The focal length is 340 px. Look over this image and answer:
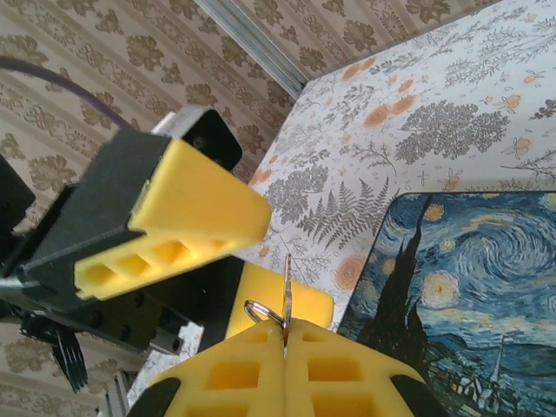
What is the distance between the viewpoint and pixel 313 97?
26.79 inches

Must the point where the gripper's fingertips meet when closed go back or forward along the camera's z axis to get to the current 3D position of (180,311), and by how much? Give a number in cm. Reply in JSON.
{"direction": "forward", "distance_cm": 8.5}

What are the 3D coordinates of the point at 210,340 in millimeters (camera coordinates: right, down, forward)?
(-37, 69, 177)

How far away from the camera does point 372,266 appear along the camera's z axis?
0.24m

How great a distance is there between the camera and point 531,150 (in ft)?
0.92

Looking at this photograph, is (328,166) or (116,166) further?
(328,166)

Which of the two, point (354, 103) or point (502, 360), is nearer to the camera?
point (502, 360)

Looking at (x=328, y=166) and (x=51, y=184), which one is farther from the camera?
(x=51, y=184)

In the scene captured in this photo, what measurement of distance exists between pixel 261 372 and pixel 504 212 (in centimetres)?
18.3

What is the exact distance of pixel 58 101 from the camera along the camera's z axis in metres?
0.58

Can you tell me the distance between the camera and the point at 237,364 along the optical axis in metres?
0.07

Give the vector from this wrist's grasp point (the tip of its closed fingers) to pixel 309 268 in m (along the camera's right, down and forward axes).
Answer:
(0.034, 0.036, 0.316)

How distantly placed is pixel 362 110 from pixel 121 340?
0.47 meters

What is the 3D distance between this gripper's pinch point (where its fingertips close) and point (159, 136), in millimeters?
74

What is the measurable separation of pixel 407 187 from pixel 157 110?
1.701 ft

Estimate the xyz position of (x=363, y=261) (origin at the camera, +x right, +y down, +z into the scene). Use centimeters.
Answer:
(8.6, 5.6, 35.2)

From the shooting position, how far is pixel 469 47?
41.1 cm

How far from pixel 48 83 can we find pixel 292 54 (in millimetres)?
483

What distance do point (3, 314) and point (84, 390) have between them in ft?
1.88

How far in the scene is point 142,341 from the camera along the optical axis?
0.500 feet

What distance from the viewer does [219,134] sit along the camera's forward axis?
203mm

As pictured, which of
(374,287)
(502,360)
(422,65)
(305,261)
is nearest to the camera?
(502,360)

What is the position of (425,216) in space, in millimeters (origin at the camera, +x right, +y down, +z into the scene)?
(98, 6, 230)

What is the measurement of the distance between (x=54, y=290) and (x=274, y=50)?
76.2 cm

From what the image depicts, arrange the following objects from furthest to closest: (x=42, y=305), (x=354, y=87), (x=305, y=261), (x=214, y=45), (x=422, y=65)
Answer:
(x=214, y=45)
(x=354, y=87)
(x=422, y=65)
(x=305, y=261)
(x=42, y=305)

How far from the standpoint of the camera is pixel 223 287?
0.19 m

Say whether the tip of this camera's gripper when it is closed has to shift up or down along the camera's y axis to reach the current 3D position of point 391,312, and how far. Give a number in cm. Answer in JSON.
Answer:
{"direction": "down", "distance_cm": 2.9}
